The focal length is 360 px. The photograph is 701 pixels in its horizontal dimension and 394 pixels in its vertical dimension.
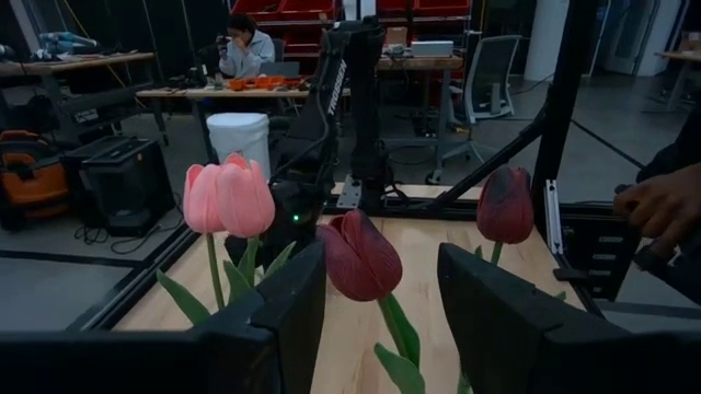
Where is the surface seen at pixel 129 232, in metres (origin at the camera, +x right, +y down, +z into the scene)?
(-1.507, 0.219, 2.379)

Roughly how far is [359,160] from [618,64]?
7.06m

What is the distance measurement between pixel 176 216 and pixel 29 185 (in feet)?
3.12

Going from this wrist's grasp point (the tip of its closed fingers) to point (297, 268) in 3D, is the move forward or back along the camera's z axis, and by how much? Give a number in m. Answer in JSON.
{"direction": "back", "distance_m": 0.024}

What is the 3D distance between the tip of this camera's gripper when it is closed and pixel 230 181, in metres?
0.13

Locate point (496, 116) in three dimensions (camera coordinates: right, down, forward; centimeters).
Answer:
(126.2, -73.4, 309.4)

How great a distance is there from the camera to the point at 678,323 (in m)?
1.62

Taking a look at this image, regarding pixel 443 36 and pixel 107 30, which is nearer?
pixel 443 36

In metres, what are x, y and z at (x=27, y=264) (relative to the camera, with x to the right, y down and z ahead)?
(-1.968, 0.389, 2.126)

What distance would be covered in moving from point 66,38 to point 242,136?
8.157 feet

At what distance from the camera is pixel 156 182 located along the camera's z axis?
252.3 centimetres

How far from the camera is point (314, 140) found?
0.49 m

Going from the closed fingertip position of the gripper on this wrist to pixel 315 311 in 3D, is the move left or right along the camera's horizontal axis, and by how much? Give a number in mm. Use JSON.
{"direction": "left", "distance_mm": 19}

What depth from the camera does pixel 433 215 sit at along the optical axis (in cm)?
81.5

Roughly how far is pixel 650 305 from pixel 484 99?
197.1cm

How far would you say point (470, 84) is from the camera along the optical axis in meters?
2.93

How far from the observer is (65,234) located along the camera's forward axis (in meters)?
2.41

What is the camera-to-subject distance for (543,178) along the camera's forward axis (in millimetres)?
732

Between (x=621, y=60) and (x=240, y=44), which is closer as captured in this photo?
(x=240, y=44)

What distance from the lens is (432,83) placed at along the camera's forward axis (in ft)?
11.34

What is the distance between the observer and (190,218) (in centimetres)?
22.9

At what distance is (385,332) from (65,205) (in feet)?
9.49

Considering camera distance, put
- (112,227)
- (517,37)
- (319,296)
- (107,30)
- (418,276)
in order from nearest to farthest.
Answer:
(319,296) < (418,276) < (112,227) < (517,37) < (107,30)

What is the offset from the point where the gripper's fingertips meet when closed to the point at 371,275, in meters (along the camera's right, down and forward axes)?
(-0.001, 0.016, 0.056)

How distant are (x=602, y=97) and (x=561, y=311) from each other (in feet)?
21.73

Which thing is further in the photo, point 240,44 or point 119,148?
point 240,44

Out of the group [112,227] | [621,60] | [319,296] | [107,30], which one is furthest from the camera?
[621,60]
